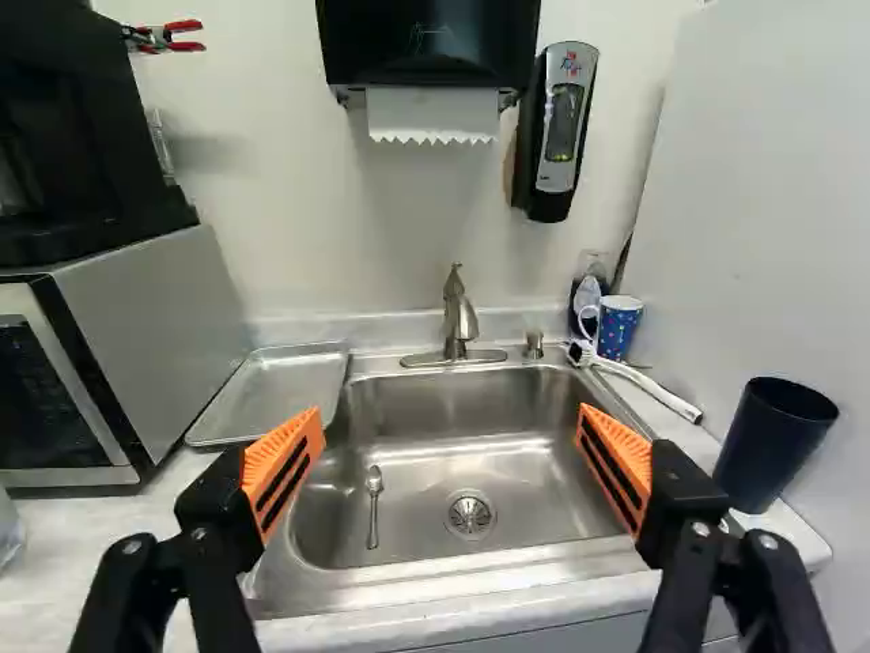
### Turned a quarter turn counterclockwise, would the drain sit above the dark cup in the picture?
no

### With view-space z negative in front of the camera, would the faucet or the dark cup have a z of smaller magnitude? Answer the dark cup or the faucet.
the dark cup

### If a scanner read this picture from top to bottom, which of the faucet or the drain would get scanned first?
the faucet

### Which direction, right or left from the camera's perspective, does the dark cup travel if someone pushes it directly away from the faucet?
right

